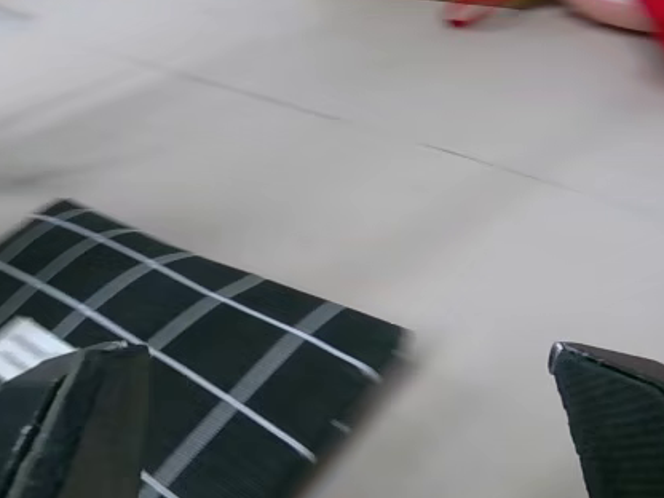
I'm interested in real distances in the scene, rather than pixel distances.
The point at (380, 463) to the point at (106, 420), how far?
About 5.3 inches, straight-line.
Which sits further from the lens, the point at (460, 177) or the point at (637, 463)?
That's the point at (460, 177).
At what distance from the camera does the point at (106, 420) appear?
Roughly 2.9 inches from the viewpoint.
